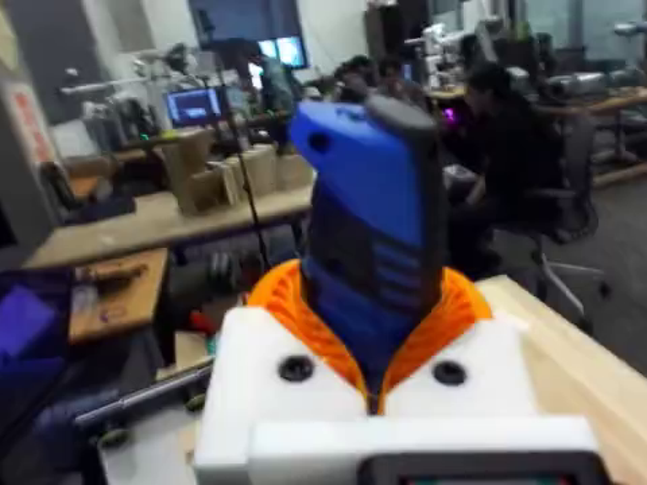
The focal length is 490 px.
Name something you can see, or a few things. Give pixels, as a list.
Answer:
- blue screwdriver (367,231)

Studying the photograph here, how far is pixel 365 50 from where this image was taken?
618.3 centimetres

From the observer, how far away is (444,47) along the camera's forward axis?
4.29 m

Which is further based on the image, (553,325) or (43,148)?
(43,148)

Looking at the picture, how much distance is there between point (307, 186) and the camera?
256.8 centimetres

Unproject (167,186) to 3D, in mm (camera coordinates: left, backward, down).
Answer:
(1032, -3382, -375)

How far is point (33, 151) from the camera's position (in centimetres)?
270.7

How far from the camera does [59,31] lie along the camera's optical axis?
12.717ft

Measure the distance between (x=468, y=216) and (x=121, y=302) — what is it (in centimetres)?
162.3

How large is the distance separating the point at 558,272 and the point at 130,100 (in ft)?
10.36

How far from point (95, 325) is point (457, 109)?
330.6 centimetres

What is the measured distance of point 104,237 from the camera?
199.3cm

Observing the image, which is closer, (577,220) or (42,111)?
(577,220)

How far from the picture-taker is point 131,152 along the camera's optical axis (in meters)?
3.49

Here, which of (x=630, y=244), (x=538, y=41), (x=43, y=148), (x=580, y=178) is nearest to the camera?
(x=580, y=178)

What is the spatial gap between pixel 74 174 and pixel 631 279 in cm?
336.3

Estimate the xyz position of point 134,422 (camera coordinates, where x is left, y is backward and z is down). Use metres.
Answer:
(0.304, -0.828, 0.292)

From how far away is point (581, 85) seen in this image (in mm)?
3113
